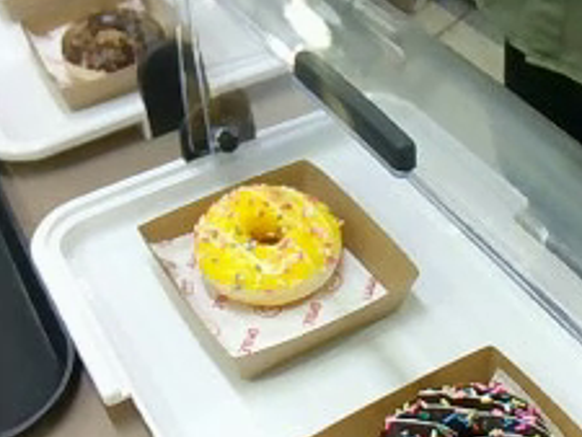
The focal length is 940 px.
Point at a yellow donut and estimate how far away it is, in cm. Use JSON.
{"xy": [267, 241], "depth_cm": 59.4}
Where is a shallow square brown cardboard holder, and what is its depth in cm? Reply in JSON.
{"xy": [371, 244], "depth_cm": 59.4}
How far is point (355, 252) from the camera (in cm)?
60.5
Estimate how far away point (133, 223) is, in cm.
63.3
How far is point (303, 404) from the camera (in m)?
0.524
